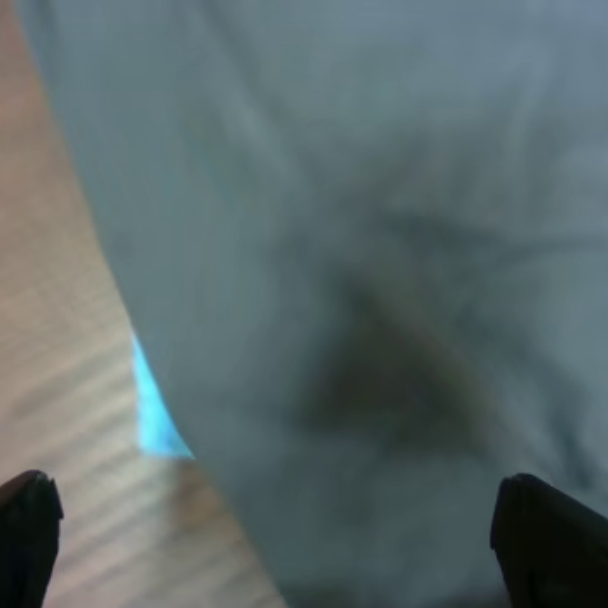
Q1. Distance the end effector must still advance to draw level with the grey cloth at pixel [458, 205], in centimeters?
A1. Around 10.6 cm

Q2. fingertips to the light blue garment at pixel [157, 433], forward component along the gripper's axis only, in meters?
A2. Around 0.072 m

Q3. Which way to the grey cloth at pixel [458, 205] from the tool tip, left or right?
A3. Right

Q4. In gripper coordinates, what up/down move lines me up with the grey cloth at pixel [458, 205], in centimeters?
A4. Up: 2.5 cm

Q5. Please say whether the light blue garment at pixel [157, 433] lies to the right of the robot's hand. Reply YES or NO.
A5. NO

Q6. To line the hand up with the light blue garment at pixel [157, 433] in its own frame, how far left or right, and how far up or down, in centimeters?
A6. Left: 3.9 cm, down: 4.2 cm

